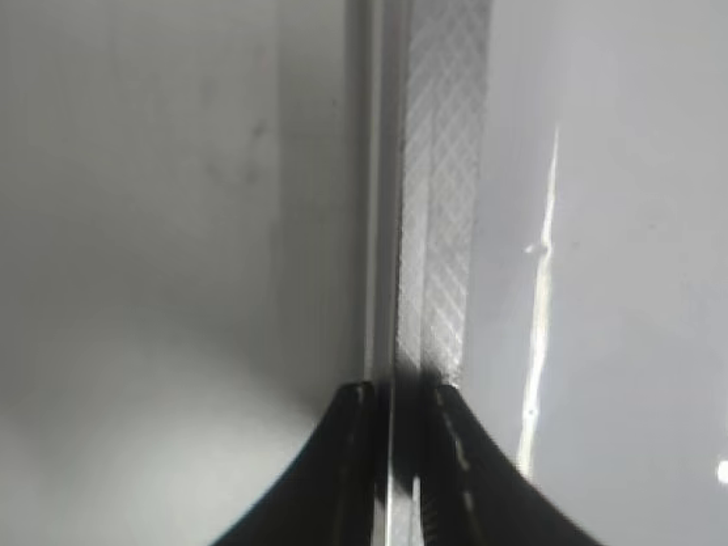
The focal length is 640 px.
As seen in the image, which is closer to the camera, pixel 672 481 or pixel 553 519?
pixel 553 519

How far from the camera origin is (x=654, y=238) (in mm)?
136

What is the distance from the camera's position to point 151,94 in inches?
4.09

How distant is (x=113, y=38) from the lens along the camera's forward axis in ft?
0.33

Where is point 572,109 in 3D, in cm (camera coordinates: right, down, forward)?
(3.9, -3.1, 12.1)

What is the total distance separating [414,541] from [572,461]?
0.05 m

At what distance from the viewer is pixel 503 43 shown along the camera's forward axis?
0.11 meters

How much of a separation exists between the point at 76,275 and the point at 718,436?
15.2 cm

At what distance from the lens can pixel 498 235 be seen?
12.4 cm

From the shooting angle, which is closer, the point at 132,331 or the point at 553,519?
the point at 553,519

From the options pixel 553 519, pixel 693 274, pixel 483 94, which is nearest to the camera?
pixel 553 519

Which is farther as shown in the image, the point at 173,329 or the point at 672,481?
the point at 672,481

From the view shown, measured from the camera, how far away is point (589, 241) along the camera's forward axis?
0.430 ft

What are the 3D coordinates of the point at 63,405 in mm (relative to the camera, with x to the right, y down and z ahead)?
(-53, 23, 116)

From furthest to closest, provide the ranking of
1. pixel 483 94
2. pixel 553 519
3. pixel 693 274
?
pixel 693 274
pixel 483 94
pixel 553 519

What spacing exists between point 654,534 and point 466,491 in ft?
0.36

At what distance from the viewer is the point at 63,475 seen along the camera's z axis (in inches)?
4.71

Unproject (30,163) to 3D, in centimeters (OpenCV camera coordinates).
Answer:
(-5.1, -1.7, 10.1)

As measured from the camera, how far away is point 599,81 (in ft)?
0.40

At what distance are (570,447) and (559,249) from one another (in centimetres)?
4.9

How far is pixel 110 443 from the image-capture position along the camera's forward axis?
0.397 feet

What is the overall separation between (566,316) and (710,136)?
4.7 centimetres

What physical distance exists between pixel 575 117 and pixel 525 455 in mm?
75
